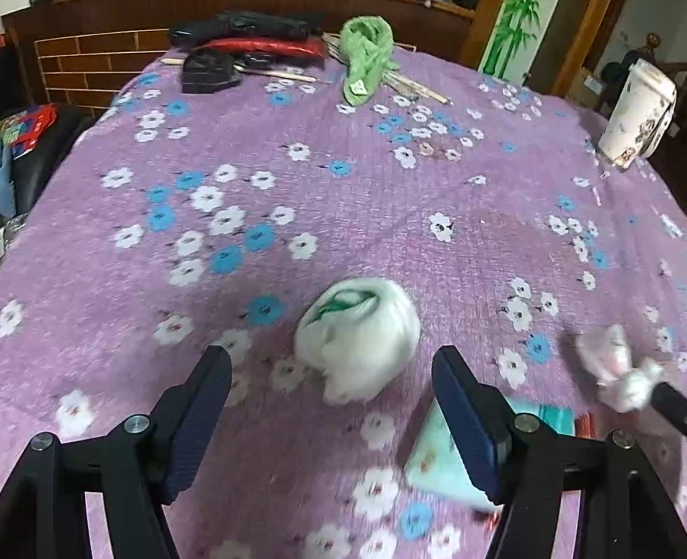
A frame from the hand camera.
Compute the depth of point <199, 171> in camera coordinates. about 25.1 cm
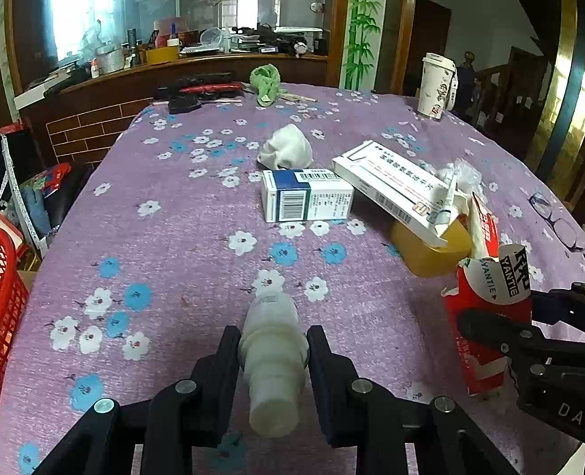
Compute the depth of point <377, 237> in camera coordinates. about 24.1 cm
